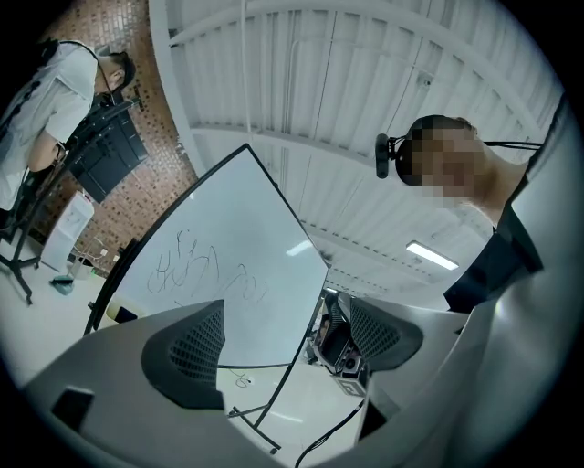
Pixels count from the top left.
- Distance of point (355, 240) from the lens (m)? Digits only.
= 2.8
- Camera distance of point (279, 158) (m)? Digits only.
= 2.0
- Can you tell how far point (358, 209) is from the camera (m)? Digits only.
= 2.1
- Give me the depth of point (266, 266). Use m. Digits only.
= 0.7
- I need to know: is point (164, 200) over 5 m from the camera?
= No.
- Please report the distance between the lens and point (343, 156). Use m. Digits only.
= 1.4
